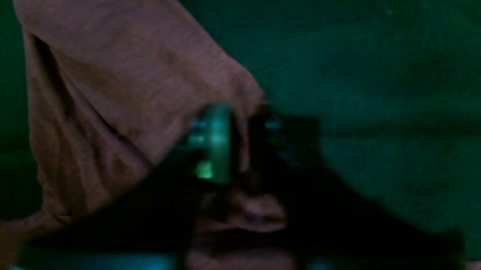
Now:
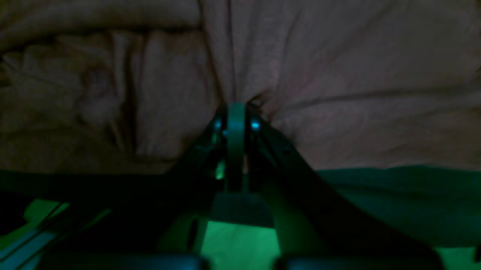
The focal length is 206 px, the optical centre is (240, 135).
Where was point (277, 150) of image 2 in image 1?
on the gripper
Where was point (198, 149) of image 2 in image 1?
on the gripper
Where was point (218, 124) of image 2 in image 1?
on the gripper
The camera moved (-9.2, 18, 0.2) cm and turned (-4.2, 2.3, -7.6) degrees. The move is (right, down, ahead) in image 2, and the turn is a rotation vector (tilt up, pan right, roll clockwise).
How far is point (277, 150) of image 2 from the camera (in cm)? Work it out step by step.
Match in image 1: it moves with the camera, so can't triangulate
Depth ≈ 7.9 cm
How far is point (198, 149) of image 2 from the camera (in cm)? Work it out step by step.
Match in image 1: it moves with the camera, so can't triangulate
Depth ≈ 8.1 cm
